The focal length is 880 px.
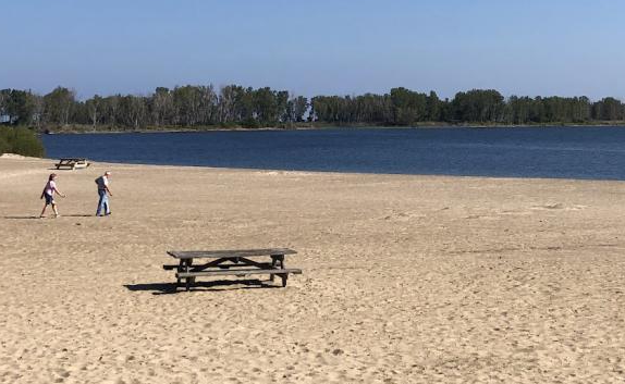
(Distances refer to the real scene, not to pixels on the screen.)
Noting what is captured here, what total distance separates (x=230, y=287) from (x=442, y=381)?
6.21 metres

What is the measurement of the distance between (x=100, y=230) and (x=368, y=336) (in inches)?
521

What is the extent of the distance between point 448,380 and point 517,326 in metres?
2.53

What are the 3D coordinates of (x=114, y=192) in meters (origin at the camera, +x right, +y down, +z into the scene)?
(-7.54, -0.07, 35.60)

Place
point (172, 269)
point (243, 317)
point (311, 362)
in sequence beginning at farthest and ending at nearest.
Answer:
point (172, 269) → point (243, 317) → point (311, 362)

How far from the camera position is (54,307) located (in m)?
12.6

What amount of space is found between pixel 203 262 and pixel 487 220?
31.7 ft

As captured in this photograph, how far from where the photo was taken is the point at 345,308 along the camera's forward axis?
12.3m

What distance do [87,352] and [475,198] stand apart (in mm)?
22448

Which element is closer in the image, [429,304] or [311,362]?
[311,362]

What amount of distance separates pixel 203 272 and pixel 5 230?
9990mm

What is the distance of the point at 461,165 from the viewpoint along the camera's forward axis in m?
65.8

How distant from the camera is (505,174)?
53.4m

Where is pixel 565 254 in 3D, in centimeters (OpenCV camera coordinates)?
(503, 126, 1709)

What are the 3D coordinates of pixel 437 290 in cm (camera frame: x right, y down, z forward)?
(191, 151, 1339)

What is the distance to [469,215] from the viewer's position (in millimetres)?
24837

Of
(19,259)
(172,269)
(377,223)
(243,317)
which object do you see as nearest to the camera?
(243,317)

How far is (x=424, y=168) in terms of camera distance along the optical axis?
64.0 meters

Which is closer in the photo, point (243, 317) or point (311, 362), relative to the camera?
point (311, 362)

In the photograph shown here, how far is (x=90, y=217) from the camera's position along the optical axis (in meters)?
25.5

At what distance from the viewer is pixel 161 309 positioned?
12.4 meters

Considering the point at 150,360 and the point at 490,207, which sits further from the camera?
the point at 490,207

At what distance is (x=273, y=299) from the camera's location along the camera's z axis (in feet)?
42.9
